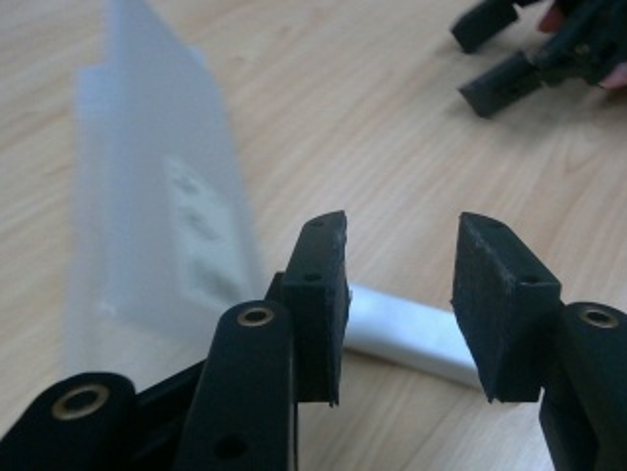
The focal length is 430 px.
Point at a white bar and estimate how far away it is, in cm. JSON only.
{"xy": [408, 332], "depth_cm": 15.5}
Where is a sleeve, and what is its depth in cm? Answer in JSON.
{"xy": [157, 185], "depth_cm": 12.4}
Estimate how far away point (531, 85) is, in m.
0.23
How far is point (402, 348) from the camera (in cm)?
15.5
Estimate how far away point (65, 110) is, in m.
0.26
